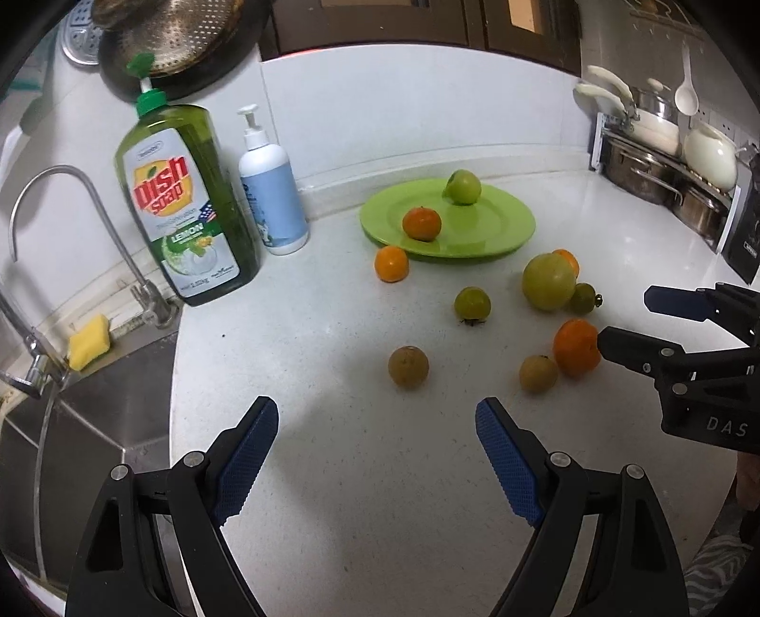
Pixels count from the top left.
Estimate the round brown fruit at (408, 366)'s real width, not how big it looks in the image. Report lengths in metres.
0.027
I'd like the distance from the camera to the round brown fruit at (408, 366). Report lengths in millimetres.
184
